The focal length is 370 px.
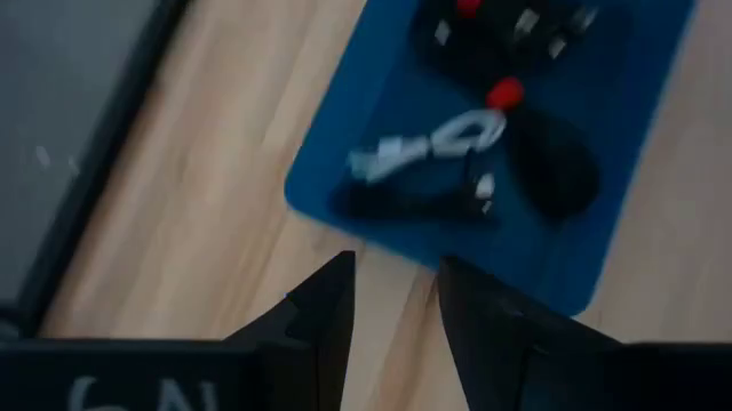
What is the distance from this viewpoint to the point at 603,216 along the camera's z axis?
24.5 cm

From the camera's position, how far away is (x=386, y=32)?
27.2 cm

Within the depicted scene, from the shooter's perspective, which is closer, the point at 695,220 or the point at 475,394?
the point at 475,394

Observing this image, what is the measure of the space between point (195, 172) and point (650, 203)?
35.3 cm

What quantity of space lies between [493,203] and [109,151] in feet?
1.105

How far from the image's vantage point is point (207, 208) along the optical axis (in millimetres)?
315

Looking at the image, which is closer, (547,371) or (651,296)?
(547,371)

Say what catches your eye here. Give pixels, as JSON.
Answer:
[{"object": "red band", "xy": [504, 93]}]

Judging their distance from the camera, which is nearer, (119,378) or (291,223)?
(119,378)

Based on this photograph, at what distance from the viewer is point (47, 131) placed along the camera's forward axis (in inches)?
13.94

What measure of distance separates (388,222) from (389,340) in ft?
0.283

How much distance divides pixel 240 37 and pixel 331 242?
21.3cm

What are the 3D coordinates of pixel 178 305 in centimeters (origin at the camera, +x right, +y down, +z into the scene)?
(-15.7, 8.0, 30.5)

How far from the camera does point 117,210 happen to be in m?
0.334

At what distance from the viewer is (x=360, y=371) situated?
0.266 meters

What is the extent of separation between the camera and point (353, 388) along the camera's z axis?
0.265 meters

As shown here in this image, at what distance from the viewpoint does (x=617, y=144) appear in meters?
0.257

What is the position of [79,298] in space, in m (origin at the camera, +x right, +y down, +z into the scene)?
(-0.257, 0.079, 0.325)
